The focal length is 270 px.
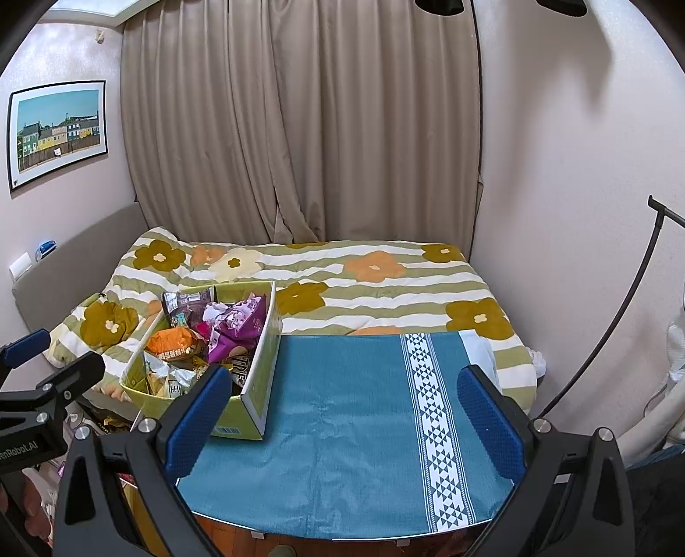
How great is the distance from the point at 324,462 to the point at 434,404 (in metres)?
0.218

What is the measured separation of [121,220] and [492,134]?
210.4cm

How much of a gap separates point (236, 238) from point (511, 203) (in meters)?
1.563

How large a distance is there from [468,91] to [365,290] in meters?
1.184

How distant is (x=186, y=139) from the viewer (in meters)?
1.225

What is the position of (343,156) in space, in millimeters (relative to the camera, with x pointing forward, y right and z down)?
(1322, 7, -643)

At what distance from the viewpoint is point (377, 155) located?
51.67 inches

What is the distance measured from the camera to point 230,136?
1260 mm

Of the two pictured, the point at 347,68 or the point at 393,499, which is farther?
the point at 347,68

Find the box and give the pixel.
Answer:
(254, 400)

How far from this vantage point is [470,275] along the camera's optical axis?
1.122 m

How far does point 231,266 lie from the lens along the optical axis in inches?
48.62

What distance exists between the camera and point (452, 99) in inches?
43.94

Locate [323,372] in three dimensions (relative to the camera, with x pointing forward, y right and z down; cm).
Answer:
(50.4, -3.7, 18.3)

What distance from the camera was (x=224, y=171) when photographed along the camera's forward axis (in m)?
1.372

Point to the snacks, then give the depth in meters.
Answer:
[173, 343], 0.384 meters

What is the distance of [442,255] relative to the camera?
130.7cm

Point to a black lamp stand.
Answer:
[610, 331]

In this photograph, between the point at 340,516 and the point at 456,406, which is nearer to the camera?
the point at 340,516

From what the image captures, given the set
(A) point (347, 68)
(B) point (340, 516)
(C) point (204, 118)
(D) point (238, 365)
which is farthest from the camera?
(C) point (204, 118)
